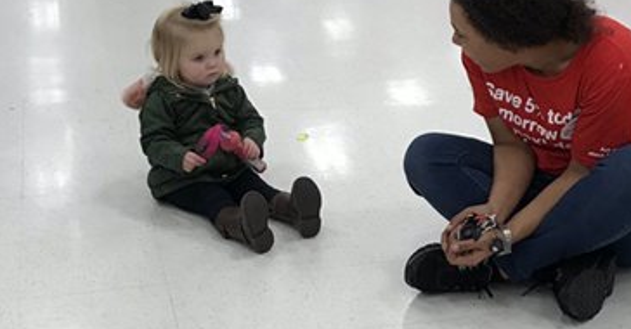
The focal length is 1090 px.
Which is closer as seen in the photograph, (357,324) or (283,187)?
(357,324)

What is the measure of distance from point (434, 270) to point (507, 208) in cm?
23

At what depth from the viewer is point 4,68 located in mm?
4513

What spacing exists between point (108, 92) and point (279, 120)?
75 centimetres

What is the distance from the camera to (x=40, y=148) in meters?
3.62

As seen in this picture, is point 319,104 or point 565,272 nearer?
point 565,272

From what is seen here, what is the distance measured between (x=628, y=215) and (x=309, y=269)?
32.5 inches

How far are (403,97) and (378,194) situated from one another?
36.2 inches

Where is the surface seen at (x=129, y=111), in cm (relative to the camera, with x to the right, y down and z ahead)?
(-68, -19, 395)

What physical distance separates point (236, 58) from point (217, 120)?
1.58m

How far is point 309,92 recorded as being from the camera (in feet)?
13.6

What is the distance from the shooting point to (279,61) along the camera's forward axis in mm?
4551

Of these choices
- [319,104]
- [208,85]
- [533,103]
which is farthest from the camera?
[319,104]

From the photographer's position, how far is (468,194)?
266 cm

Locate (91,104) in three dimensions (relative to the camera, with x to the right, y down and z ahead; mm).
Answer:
(-832, -222, 4032)

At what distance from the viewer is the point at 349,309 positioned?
258cm

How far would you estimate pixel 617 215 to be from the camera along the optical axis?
2.33 m

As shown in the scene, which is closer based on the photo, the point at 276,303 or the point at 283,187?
the point at 276,303

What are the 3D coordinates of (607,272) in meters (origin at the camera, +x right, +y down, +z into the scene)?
(0.67, 0.25, 2.51)

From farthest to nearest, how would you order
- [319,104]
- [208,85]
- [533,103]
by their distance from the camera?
[319,104]
[208,85]
[533,103]

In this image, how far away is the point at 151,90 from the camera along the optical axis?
3072mm

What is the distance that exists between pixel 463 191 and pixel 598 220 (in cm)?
41

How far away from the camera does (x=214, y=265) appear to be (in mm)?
2799
